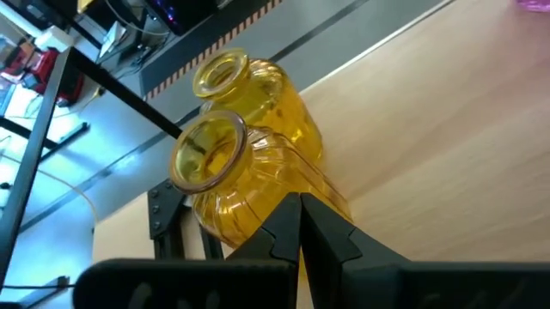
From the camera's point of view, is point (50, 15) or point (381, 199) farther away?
point (50, 15)

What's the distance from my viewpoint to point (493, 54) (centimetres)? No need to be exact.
19

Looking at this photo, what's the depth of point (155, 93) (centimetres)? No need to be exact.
211

